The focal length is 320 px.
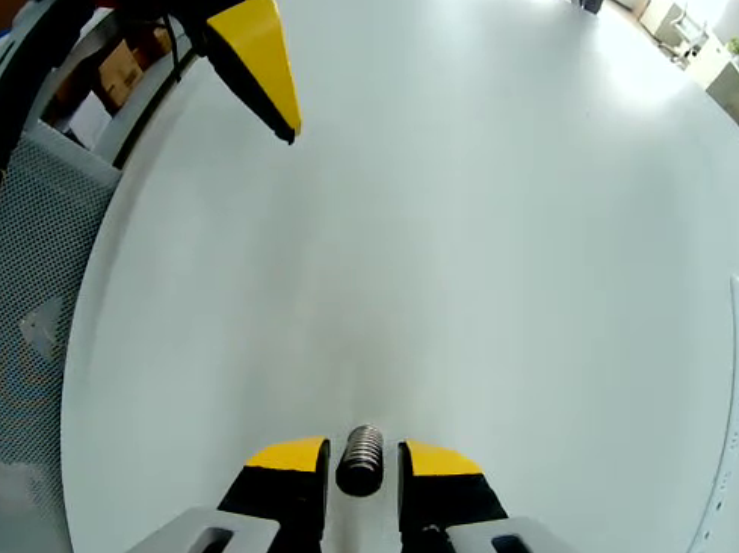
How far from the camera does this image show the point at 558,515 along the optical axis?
4.90 inches

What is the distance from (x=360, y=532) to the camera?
0.419ft

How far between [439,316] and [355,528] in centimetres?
12.2

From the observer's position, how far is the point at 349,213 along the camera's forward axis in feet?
0.58

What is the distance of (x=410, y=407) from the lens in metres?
0.15

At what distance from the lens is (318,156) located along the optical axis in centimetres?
18.8

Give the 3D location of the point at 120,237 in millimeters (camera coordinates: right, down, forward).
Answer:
(-177, -30, 176)

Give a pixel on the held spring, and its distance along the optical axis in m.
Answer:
(360, 460), 0.092 m

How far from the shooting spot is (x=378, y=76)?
210 mm

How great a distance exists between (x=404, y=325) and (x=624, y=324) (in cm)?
14.8

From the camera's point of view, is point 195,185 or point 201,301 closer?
point 201,301

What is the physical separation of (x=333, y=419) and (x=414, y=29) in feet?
1.05

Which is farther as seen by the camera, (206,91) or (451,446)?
(206,91)

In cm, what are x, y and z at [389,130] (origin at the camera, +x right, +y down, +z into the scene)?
(1.3, -9.5, 19.3)

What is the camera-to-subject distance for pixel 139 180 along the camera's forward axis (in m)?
0.19

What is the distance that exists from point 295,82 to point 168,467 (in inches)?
11.05

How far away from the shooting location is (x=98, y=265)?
0.17 meters
